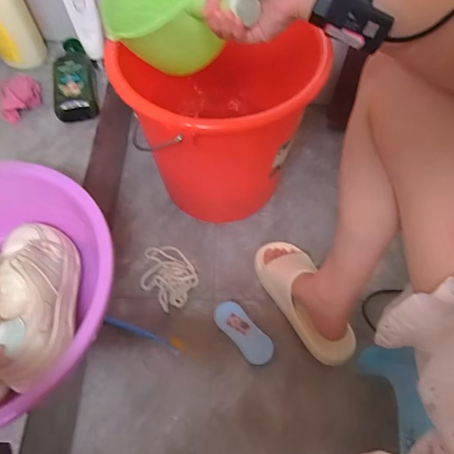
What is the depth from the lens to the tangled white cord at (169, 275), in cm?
75.8
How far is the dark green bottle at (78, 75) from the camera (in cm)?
75.6
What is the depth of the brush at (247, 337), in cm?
70.0
